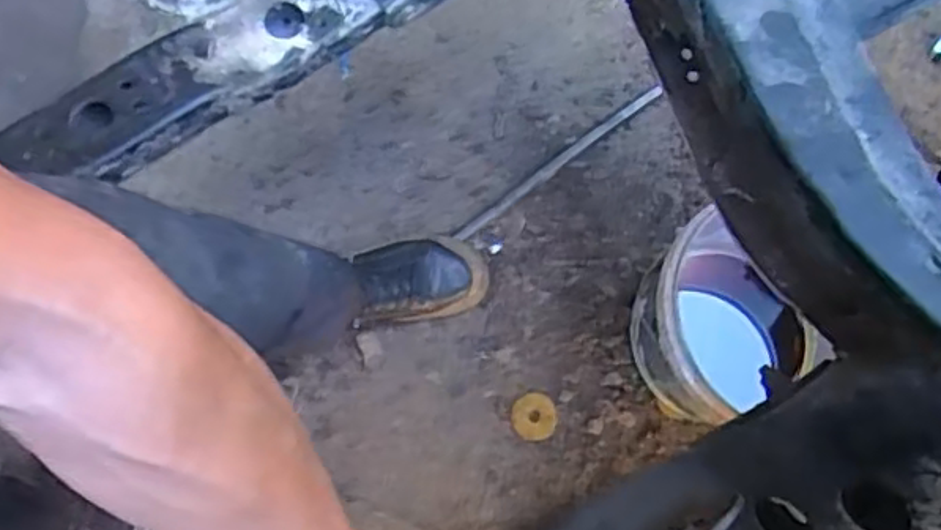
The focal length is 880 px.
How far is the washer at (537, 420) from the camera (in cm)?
113.4
